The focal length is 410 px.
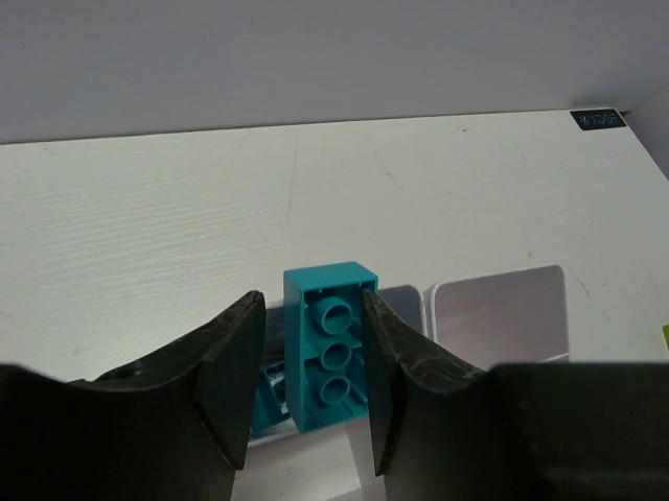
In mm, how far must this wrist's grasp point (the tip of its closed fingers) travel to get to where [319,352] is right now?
22

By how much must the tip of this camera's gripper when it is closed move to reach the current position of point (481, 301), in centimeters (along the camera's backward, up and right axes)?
(-9.7, -1.1, 9.8)

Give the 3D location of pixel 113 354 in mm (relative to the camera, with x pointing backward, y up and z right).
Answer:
(-256, -63, -134)

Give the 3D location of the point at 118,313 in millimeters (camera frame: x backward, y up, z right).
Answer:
(-267, -39, -136)

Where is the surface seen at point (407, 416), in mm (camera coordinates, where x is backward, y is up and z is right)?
(-57, -23, 11)

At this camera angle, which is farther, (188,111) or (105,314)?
(188,111)

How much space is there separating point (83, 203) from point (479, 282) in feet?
0.88

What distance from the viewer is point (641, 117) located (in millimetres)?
633

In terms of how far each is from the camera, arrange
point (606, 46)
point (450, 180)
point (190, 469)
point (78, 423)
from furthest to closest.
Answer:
1. point (606, 46)
2. point (450, 180)
3. point (190, 469)
4. point (78, 423)

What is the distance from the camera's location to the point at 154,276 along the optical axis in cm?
28.5

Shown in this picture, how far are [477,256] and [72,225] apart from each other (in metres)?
0.34

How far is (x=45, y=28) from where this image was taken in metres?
0.23

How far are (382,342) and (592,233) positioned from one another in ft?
1.54

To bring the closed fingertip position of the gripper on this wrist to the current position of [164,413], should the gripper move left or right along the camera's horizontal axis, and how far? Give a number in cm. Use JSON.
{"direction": "left", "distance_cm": 1.7}

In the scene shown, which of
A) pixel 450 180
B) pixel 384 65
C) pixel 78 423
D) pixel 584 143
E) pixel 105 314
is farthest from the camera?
pixel 584 143

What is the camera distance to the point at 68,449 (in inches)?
1.64

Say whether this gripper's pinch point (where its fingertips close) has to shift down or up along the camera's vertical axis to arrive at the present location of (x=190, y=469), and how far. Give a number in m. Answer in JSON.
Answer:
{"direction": "down", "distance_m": 0.020}

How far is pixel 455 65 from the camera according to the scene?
15.30 inches

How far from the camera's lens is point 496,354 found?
27.3 centimetres

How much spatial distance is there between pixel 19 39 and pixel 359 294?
243 millimetres

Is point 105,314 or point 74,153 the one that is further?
point 74,153

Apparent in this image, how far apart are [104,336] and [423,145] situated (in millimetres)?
341

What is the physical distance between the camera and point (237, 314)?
11.6 centimetres

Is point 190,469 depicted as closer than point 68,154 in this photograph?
Yes

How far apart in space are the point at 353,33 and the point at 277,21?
65 mm

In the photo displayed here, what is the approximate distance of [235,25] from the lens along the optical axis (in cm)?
27.0

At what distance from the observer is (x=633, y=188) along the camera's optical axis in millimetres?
530
